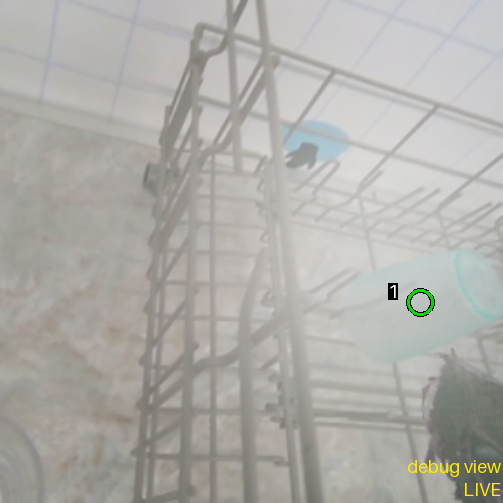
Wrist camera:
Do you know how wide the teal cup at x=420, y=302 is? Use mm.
Looks like 67 mm.
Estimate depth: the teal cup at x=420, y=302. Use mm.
Looks like 332 mm.
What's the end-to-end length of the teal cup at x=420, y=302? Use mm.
Somewhere around 116 mm.
